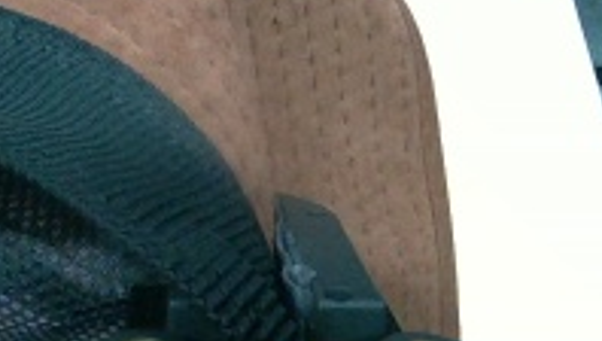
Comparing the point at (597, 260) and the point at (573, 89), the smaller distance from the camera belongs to the point at (597, 260).
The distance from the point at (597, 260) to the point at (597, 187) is 3.8 cm.
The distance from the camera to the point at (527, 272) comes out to 26.9 cm.
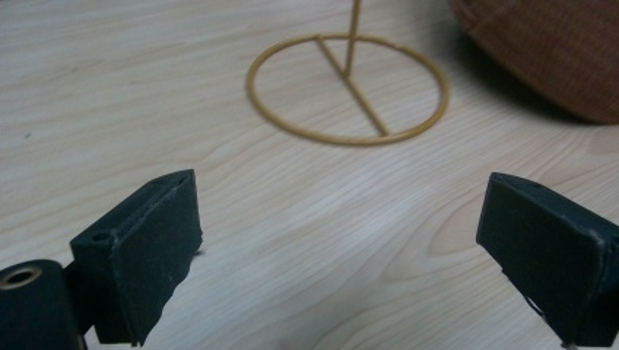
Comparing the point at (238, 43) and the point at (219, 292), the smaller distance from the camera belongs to the point at (219, 292).
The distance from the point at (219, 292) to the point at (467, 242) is 12.2 cm.
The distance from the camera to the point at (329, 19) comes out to 34.2 cm.
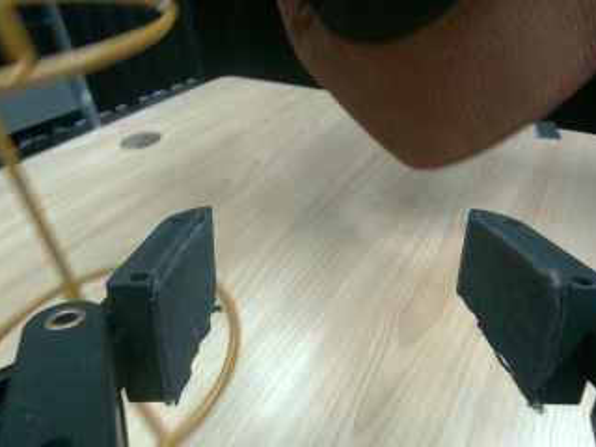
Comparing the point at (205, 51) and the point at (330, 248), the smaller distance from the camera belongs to the point at (330, 248).
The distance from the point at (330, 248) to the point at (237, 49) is 135.6 cm.
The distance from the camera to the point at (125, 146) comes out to 49.3 cm.
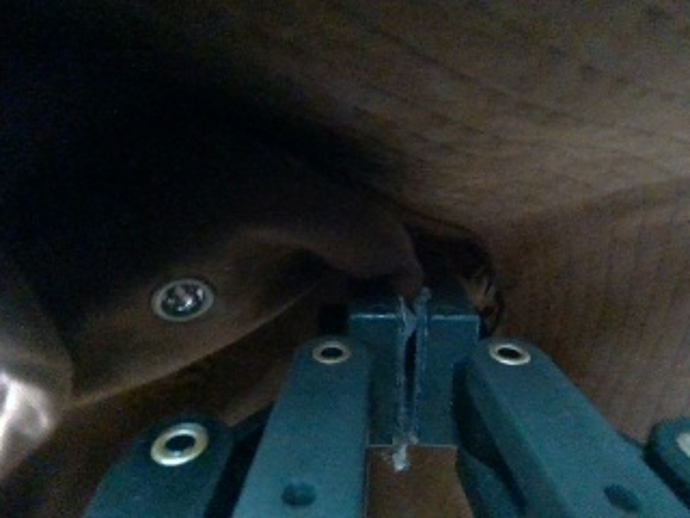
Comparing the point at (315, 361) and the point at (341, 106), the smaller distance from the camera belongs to the point at (315, 361).
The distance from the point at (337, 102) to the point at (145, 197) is 4.8 cm.
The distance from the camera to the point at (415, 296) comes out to 9.4 cm.
